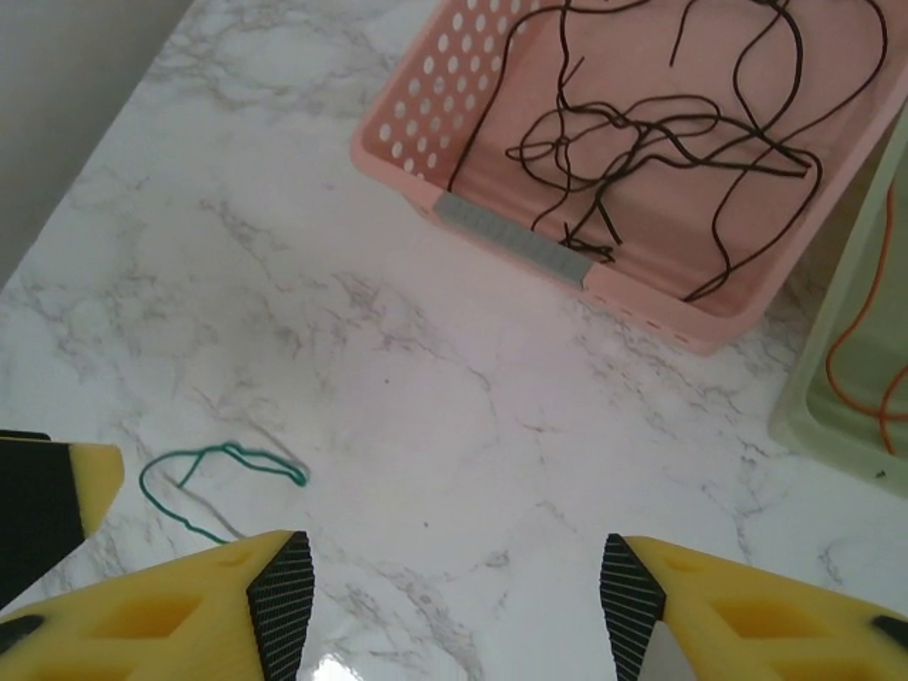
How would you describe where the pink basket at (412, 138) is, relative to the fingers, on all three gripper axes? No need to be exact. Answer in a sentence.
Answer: Shift 1 in to the left, 2 in up and 10 in forward.
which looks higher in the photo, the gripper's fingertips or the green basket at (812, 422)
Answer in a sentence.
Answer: In the photo, the green basket at (812, 422) appears higher than the gripper's fingertips.
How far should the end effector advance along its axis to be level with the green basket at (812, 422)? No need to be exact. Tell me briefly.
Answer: Roughly 4 in.
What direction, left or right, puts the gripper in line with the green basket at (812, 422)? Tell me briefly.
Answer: Easy: right.
